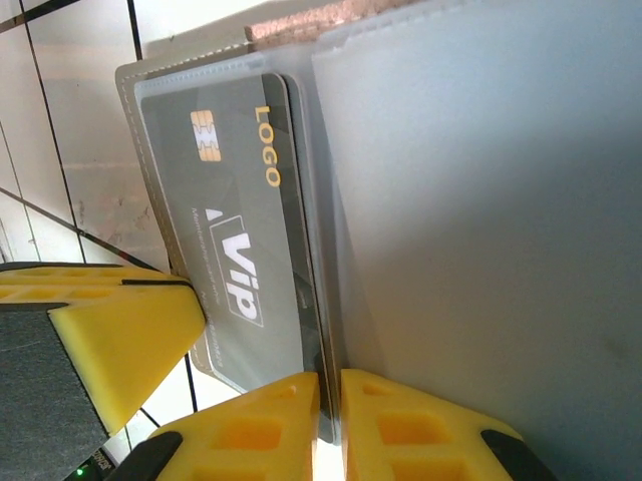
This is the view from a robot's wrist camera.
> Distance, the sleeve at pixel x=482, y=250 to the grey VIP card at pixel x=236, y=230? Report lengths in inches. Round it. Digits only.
2
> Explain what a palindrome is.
A palindrome is a word or phrase that reads the same forwards and backwards, such as "level".
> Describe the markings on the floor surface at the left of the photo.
The white, shiny surface is crossed by dark lines.
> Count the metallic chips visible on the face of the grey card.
There is one chip on the card.
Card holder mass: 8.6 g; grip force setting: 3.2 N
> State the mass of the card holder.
8.6 g
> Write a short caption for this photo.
Yellow gripper at a card holder
